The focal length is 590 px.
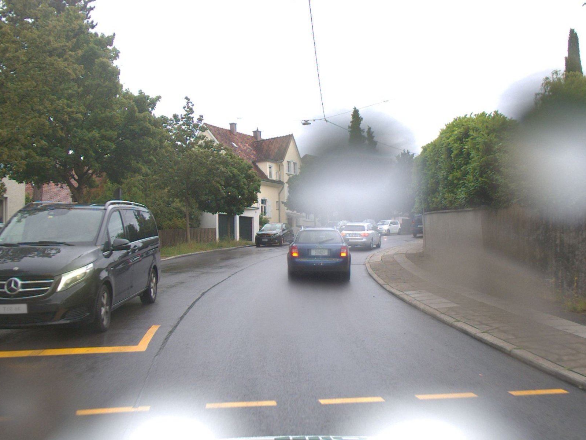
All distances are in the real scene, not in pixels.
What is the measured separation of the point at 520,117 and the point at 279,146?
45928 millimetres

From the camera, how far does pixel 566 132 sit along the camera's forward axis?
10.2 metres

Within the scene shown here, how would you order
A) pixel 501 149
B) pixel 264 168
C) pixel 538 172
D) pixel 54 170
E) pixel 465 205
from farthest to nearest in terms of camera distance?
pixel 264 168
pixel 54 170
pixel 465 205
pixel 501 149
pixel 538 172

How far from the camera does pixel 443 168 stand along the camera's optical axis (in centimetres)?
1744

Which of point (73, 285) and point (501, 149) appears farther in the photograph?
point (501, 149)

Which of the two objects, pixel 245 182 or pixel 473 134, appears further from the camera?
pixel 245 182

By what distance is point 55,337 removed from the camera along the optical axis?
7.83 metres

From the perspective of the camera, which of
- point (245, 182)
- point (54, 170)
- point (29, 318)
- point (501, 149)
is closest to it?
point (29, 318)

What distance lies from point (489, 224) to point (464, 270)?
8.02 feet

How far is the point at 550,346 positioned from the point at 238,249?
2772 cm

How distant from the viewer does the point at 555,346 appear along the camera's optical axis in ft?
23.7

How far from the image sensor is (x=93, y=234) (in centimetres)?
983

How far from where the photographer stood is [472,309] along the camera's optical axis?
10.2 meters

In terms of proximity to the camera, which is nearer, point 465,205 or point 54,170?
point 465,205

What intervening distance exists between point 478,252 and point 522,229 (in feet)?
8.61

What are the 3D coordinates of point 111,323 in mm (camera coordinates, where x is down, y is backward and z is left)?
(1421, -8542, 2624)

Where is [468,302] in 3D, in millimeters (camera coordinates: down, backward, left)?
(1452, -10924, -3243)

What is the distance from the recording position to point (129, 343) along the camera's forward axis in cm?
768

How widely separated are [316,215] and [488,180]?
127 ft

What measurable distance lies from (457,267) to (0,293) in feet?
42.6

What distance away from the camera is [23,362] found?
747 centimetres

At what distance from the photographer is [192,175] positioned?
3220 centimetres

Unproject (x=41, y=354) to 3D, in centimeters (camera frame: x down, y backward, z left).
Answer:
(154, -711, 302)
